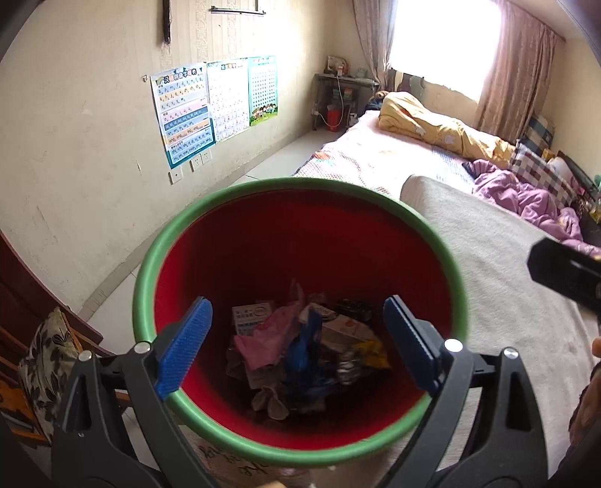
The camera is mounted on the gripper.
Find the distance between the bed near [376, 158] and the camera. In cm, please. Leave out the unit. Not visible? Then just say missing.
113.7
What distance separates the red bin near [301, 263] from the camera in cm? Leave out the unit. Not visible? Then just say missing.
28.4
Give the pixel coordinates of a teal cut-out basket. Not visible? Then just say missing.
missing
